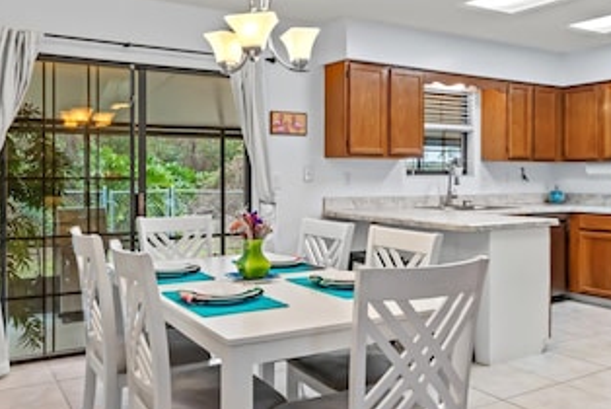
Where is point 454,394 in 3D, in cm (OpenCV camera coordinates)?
(44, 56, 181)

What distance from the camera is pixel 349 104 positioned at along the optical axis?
15.8 ft

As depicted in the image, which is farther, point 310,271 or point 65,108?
point 65,108

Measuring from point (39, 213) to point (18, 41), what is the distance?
111 cm

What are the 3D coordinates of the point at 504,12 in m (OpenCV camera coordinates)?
(1.52, -1.46, 4.64)

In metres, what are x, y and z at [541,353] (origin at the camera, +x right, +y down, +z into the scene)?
(1.61, 1.02, 4.19)

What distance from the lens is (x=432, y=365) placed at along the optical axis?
68.4 inches

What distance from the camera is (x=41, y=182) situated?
4.01 meters

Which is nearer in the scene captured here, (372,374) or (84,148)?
(372,374)

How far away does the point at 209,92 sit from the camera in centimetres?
463

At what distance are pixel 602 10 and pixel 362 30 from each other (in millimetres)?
1794

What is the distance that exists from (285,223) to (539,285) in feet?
6.38

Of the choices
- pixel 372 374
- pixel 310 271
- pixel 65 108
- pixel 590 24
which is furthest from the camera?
pixel 590 24

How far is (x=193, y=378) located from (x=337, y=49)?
11.0 ft

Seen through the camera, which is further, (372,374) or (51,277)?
(51,277)

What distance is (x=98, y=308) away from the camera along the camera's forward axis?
254cm

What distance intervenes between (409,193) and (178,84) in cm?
236

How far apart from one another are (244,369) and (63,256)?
9.28ft

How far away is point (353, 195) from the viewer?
17.3ft

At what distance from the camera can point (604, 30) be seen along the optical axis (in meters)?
5.21

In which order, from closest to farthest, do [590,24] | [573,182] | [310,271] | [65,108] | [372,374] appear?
1. [372,374]
2. [310,271]
3. [65,108]
4. [590,24]
5. [573,182]

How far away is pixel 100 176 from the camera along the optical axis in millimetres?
4184

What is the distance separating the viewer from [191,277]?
2.71 meters
